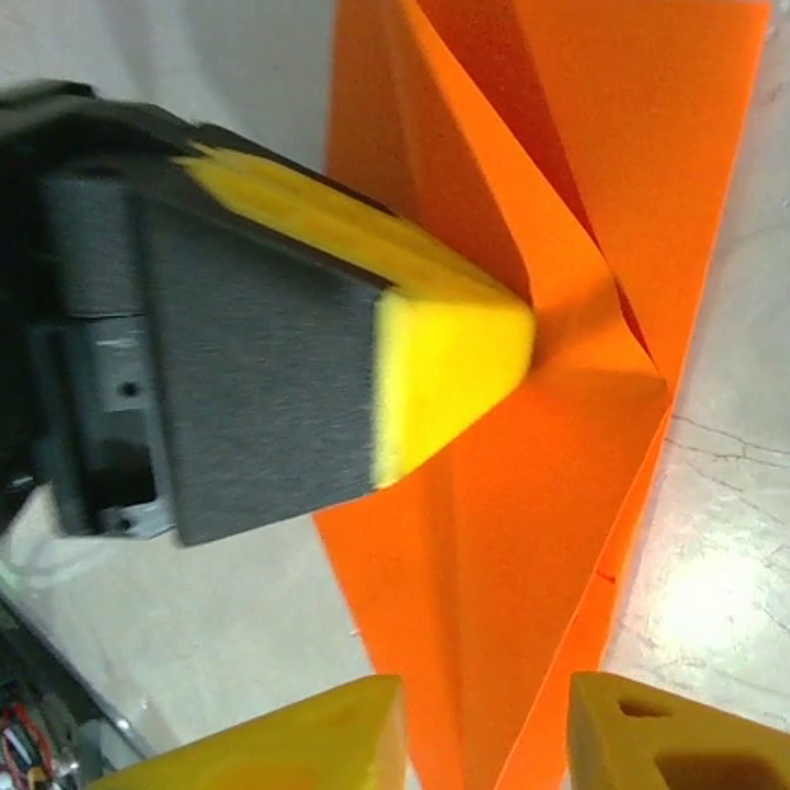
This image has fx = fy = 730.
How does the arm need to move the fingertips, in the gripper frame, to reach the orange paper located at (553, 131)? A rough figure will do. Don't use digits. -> right twelve millimetres; up sixty-five millimetres; forward sixty-eight millimetres
